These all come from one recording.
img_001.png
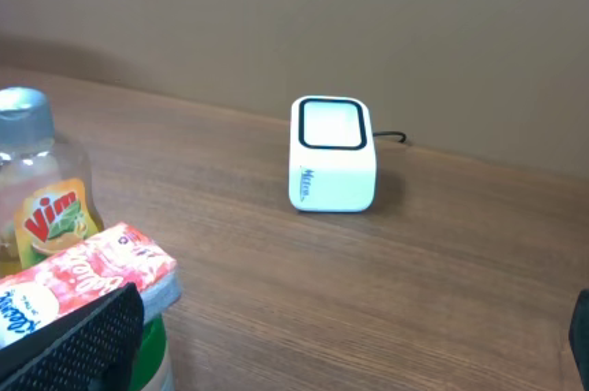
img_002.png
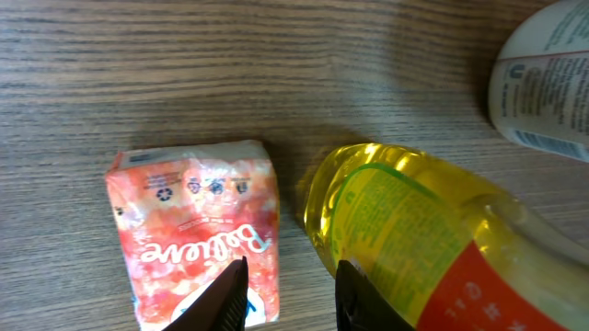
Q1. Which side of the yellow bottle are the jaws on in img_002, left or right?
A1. Left

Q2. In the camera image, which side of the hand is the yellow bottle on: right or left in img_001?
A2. Left

